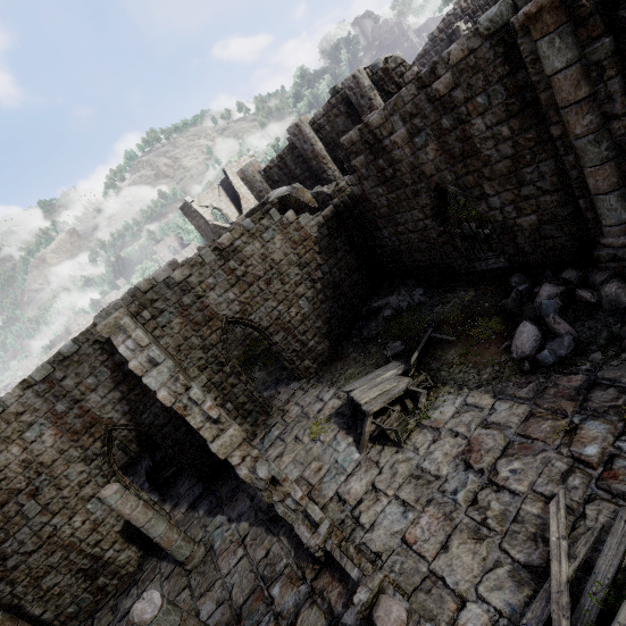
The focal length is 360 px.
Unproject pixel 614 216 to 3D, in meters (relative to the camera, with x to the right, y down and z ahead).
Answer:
(6.47, -2.08, 7.58)

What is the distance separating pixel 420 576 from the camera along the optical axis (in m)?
6.36

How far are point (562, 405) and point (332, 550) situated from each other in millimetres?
5587

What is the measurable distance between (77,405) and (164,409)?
2.54 meters

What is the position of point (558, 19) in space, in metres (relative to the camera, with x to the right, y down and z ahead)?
(4.26, -5.08, 6.22)

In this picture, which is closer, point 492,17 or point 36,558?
point 492,17

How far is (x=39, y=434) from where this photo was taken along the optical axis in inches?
448

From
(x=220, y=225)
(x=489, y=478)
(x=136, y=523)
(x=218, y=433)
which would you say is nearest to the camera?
(x=489, y=478)

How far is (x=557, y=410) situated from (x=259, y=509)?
8.32m

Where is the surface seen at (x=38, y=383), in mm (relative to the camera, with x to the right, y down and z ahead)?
(-8345, 2144, 11386)

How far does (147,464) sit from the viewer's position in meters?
19.1

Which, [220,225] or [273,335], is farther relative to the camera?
[220,225]

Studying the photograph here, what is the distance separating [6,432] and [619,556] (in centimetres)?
1469

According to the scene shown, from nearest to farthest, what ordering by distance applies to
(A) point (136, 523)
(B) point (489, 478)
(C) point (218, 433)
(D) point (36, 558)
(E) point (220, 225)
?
(B) point (489, 478)
(C) point (218, 433)
(A) point (136, 523)
(D) point (36, 558)
(E) point (220, 225)

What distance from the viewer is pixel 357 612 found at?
18.8ft

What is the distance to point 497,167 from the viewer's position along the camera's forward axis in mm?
9353

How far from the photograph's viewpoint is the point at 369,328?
14.7 metres

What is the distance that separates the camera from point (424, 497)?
759 cm

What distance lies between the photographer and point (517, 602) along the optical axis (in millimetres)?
5199

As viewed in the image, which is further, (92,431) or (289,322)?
(289,322)

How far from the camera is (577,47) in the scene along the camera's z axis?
20.9 feet

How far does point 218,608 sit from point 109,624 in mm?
4867

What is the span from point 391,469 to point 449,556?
8.32 feet
